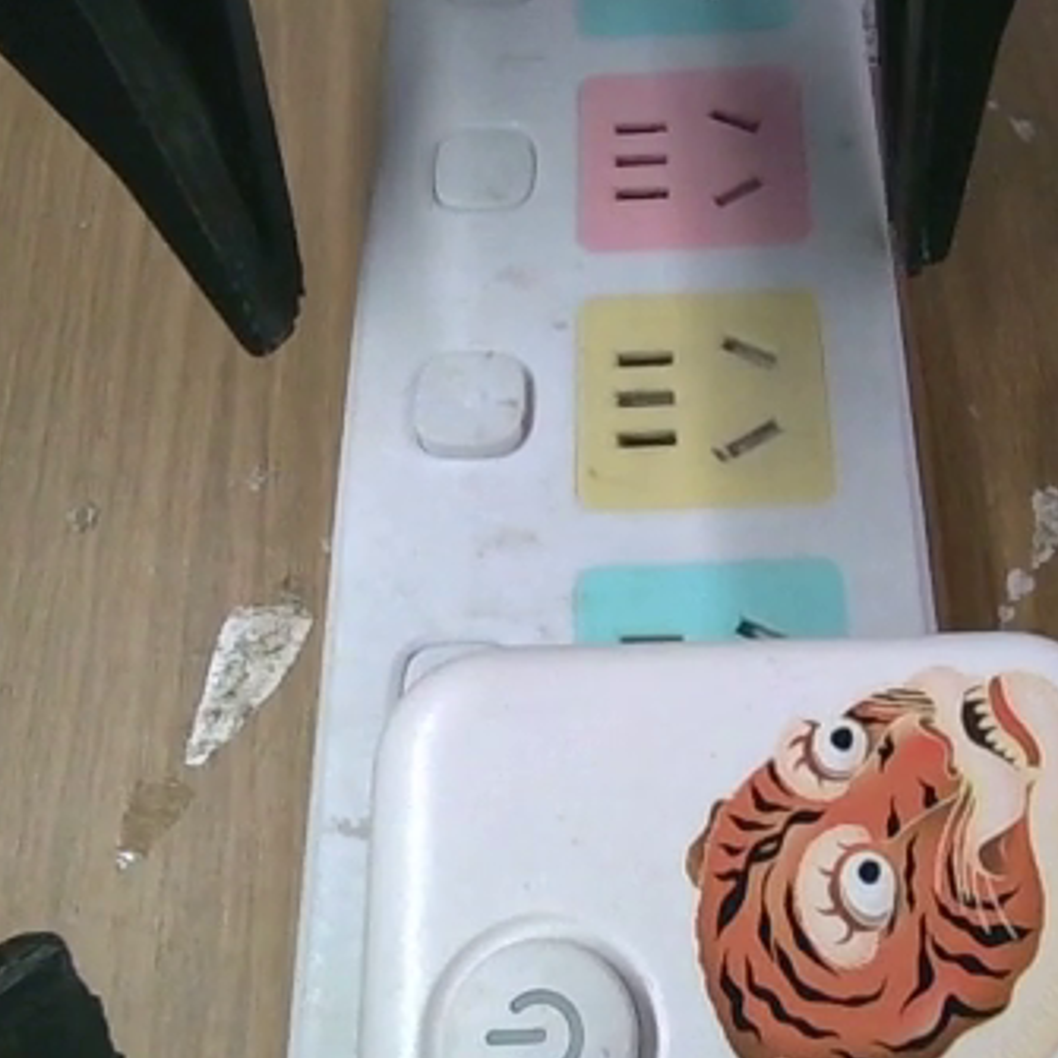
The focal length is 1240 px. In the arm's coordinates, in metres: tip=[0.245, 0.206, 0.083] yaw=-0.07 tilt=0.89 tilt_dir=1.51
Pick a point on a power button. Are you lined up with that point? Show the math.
Power button: pixel (544, 1015)
Spot straight below the gripper: (671, 1001)
Gap right in the image ≈ -0.008 m
Gap up in the image ≈ -0.003 m
Image right, in the arm's axes = (cos(yaw), sin(yaw)) = (cos(-0.07), sin(-0.07)) = (0.998, -0.070)
Image up, in the arm's axes = (-sin(yaw), cos(yaw)) = (0.070, 0.998)
Move = gap right × image right + gap up × image up = -0.008 × (0.998, -0.070) + (-0.003) × (0.070, 0.998) = (-0.008, -0.002) m
Goal = tip + move = (0.245, 0.206) + (-0.008, -0.002) = (0.237, 0.204) m
Distance to move = √((-0.008)² + (-0.002)²) = 0.008 m
Lined up (within 0.02 m)? 0.008 < 0.02, so yes
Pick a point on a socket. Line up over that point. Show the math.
Socket: pixel (699, 383)
Spot straight below the gripper: (671, 1001)
Gap right in the image ≈ 0.004 m
Gap up in the image ≈ 0.083 m
Image right, in the arm's axes = (cos(yaw), sin(yaw)) = (cos(-0.07), sin(-0.07)) = (0.998, -0.070)
Image up, in the arm's axes = (-sin(yaw), cos(yaw)) = (0.070, 0.998)
Move = gap right × image right + gap up × image up = 0.004 × (0.998, -0.070) + 0.083 × (0.070, 0.998) = (0.010, 0.083) m
Goal = tip + move = (0.245, 0.206) + (0.010, 0.083) = (0.255, 0.289) m
Distance to move = √(0.010² + 0.083²) = 0.084 m
Already lined up (within 0.02 m)? 0.084 ≥ 0.02, so no
